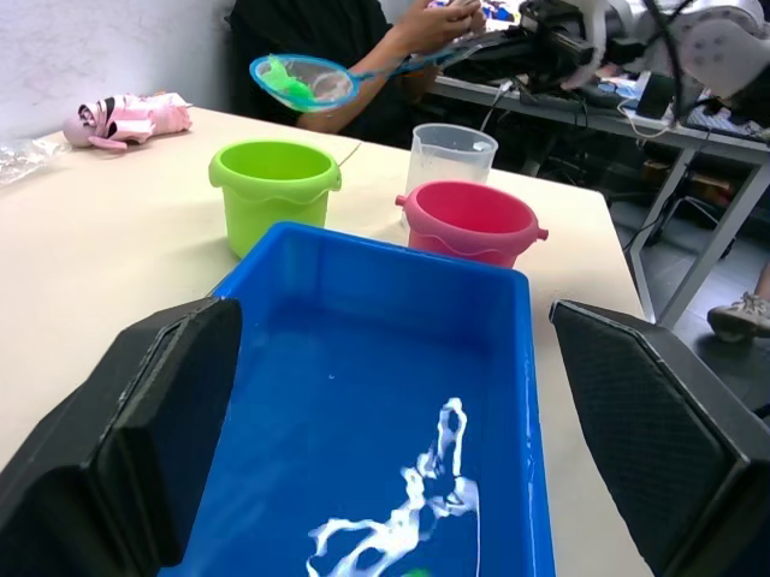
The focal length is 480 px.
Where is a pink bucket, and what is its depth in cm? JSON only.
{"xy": [487, 213], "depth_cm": 43.7}
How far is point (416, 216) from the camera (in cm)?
37.9
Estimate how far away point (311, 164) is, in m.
0.47
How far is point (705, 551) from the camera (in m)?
0.06
